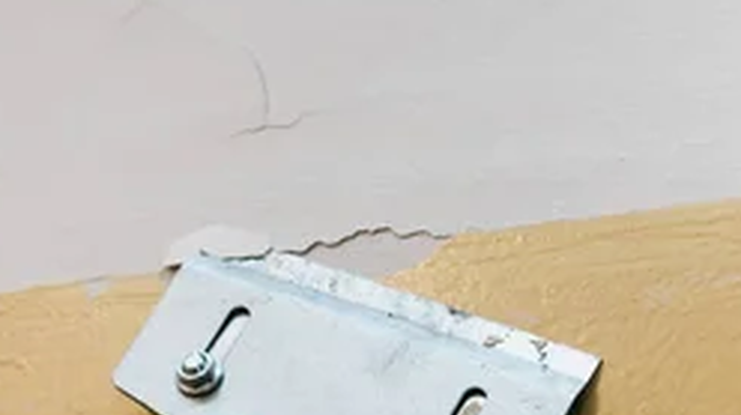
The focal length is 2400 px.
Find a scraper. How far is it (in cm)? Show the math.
Location: (336, 413)
Edges: (121, 389), (581, 395)
Size in the image = √((581 - 121)² + (395 - 389)²) = 460 px
True size ≈ 10.5 cm
Depth = focal length · true size / size in the image = 2400 · 10.5 / 460 = 54.8 cm
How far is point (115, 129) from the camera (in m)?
0.634
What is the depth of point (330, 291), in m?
0.572
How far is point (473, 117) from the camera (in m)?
0.594
